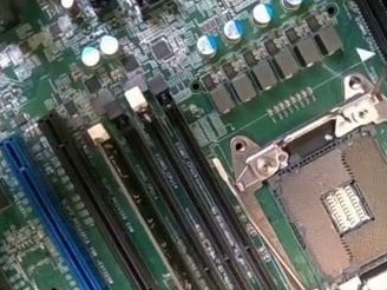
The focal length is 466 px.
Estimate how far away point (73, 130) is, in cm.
20.9
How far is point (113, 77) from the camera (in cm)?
20.6
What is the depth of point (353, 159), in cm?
20.3
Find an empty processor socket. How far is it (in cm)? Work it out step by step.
Position in the image: (347, 203)
Opposite edges: (318, 153), (378, 263)
Size in the image = √((378 − 318)² + (263 − 153)²) = 125 px
Real size ≈ 5.7 cm
Depth = focal length × real size / size in the image = 466 × 5.7 / 125 = 21.2 cm
